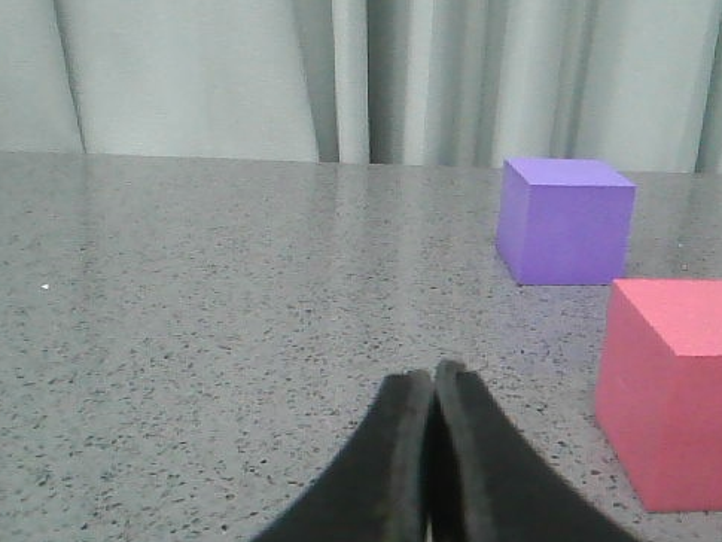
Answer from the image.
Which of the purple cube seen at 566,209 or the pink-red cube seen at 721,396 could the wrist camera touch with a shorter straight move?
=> the pink-red cube
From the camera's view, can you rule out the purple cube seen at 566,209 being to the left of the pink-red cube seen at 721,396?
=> no
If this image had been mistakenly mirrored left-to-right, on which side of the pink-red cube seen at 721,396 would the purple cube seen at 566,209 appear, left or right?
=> right
